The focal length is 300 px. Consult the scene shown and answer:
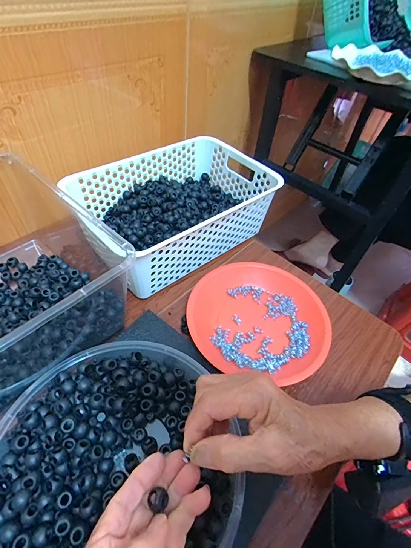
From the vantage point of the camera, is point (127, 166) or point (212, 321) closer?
point (212, 321)

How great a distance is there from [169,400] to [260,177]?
1.278 feet

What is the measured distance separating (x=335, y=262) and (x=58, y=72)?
1041 mm

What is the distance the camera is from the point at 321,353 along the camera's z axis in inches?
15.06

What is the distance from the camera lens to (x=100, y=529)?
204mm

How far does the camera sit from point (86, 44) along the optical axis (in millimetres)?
422

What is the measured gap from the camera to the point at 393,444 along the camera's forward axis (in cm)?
24.2

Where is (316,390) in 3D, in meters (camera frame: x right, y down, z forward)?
(0.143, 0.150, 0.381)

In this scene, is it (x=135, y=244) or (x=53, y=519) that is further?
(x=135, y=244)

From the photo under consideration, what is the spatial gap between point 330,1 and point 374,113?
106.6cm

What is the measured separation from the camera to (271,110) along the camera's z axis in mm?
715

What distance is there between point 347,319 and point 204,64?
0.551 meters

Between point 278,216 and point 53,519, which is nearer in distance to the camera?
point 53,519

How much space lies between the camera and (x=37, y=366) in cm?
32.5

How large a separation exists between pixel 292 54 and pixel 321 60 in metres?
0.213

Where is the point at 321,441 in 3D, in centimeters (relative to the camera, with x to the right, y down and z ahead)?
(8.7, 12.5, 22.1)

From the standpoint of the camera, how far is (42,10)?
36.9cm

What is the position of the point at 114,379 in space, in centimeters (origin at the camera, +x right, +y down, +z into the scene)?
(-10.3, 11.8, 33.1)

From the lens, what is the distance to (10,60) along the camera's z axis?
37.2cm

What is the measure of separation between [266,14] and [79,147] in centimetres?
49.7

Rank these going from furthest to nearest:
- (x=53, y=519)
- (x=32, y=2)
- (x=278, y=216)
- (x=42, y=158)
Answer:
(x=278, y=216) → (x=42, y=158) → (x=32, y=2) → (x=53, y=519)

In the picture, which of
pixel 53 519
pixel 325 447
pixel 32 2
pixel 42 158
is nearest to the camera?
pixel 325 447

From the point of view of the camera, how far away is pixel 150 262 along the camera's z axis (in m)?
0.385
